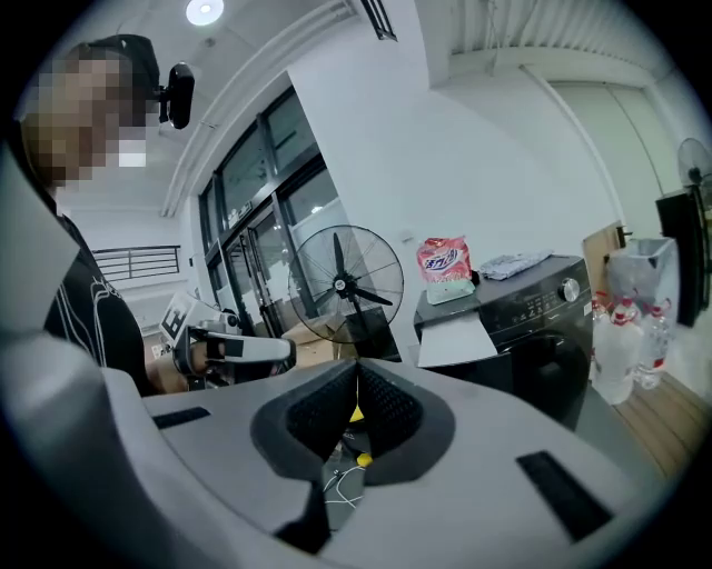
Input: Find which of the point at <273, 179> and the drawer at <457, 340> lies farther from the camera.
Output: The point at <273, 179>.
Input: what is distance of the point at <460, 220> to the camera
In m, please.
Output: Around 1.04 m.
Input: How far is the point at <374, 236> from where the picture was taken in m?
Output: Around 1.06 m.
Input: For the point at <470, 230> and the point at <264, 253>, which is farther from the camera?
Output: The point at <264, 253>.
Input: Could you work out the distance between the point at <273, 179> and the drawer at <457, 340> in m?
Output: Around 2.75 m.
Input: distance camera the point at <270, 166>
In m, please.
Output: Around 2.16 m.
